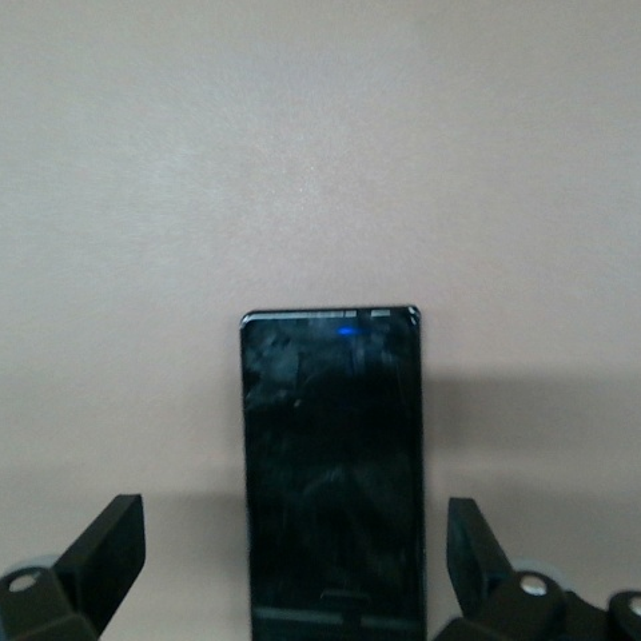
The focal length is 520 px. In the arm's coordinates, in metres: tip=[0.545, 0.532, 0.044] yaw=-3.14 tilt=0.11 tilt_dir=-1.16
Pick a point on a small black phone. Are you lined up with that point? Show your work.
Small black phone: at (333, 410)
Spot straight below the gripper: (310, 476)
Offset right in the picture ~ 0.009 m
Offset up in the picture ~ 0.025 m
Picture right, in the arm's axes = (cos(yaw), sin(yaw)) = (cos(-3.14), sin(-3.14)) = (-1.000, -0.002)
Picture up, in the arm's axes = (-sin(yaw), cos(yaw)) = (0.002, -1.000)
Move = offset right * picture right + offset up * picture up = 0.009 * (-1.000, -0.002) + 0.025 * (0.002, -1.000) = (-0.009, -0.025) m
Goal = tip + move = (0.545, 0.532) + (-0.009, -0.025) = (0.536, 0.507) m
Length of the move = sqrt((-0.009)**2 + (-0.025)**2) = 0.027 m
Lined up (within 0.02 m)? 0.027 >= 0.02, so no
